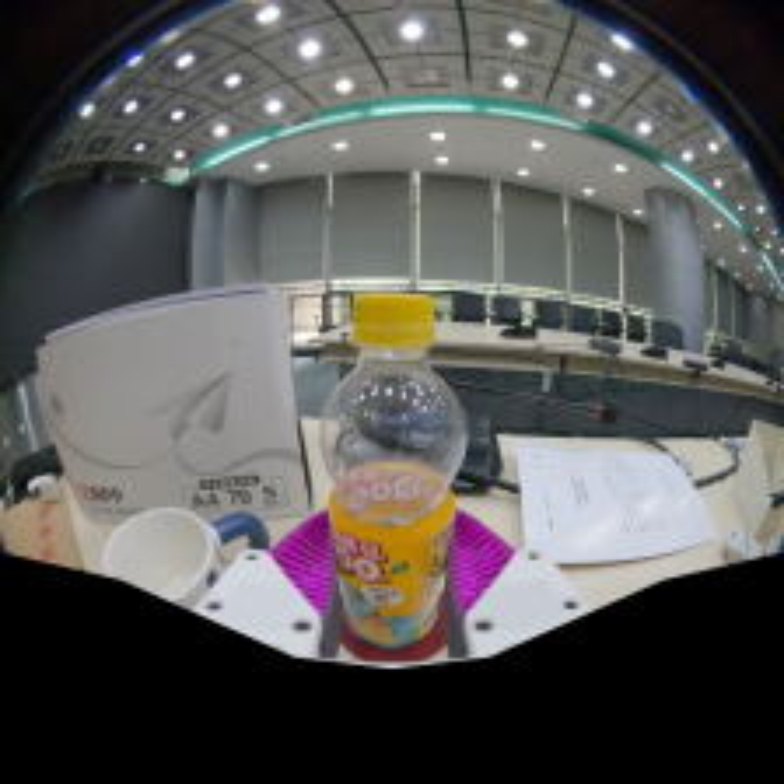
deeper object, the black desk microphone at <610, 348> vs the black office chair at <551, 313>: the black office chair
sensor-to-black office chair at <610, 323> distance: 176 inches
